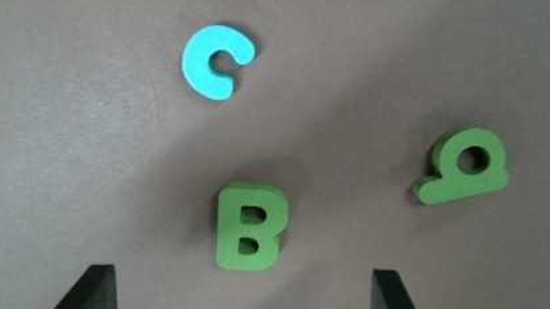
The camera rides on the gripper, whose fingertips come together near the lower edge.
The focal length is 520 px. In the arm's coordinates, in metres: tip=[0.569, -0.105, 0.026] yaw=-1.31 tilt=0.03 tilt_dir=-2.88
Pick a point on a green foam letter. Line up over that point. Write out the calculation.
Green foam letter: at (249, 239)
Where the gripper would land: (247, 267)
Offset right in the image ≈ 0.001 m
Offset up in the image ≈ 0.008 m
Image right, in the arm's axes = (cos(yaw), sin(yaw)) = (cos(-1.31), sin(-1.31)) = (0.258, -0.966)
Image up, in the arm's axes = (-sin(yaw), cos(yaw)) = (0.966, 0.258)
Move = offset right × image right + offset up × image up = 0.001 × (0.258, -0.966) + 0.008 × (0.966, 0.258) = (0.008, 0.001) m
Target = tip + move = (0.569, -0.105) + (0.008, 0.001) = (0.577, -0.104) m
Length of the move = √(0.008² + 0.001²) = 0.008 m
Lined up before the move (within 0.02 m)? 0.008 < 0.02, so yes
